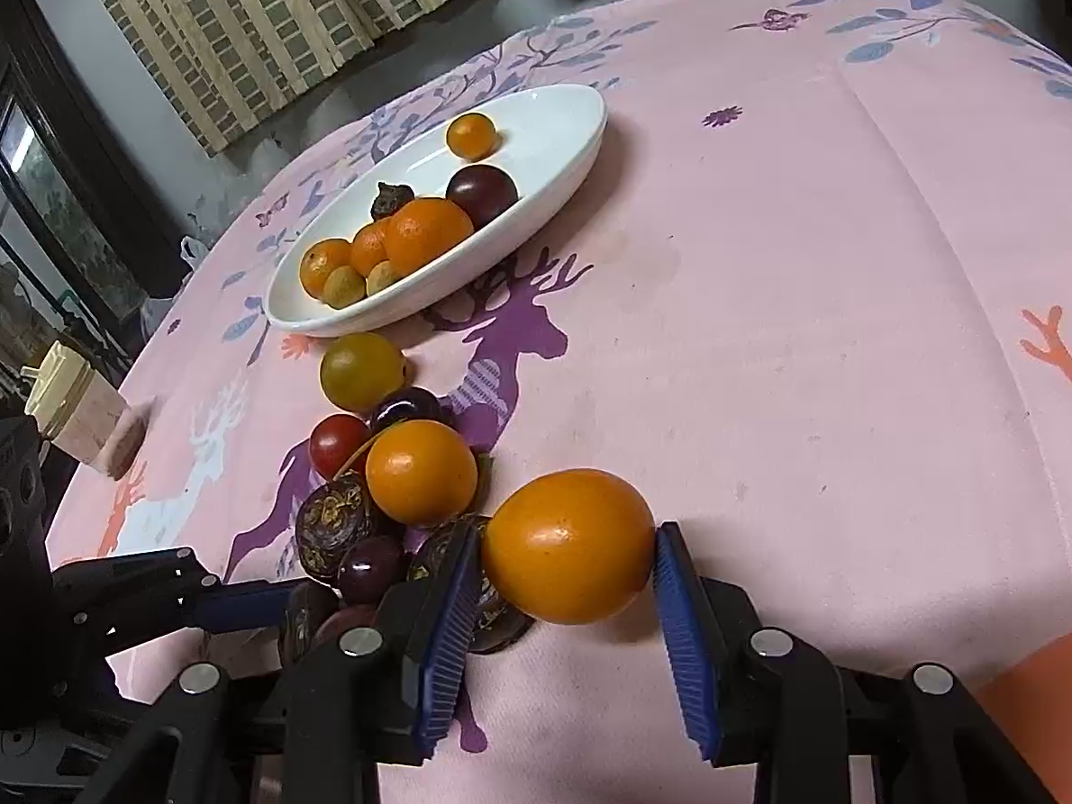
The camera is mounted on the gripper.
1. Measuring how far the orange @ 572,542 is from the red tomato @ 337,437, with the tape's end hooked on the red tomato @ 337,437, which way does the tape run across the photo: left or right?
right
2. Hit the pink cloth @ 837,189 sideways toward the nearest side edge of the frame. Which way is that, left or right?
right
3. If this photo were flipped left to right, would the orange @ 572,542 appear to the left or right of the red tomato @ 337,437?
left
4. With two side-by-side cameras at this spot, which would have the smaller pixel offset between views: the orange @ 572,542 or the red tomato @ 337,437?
the red tomato
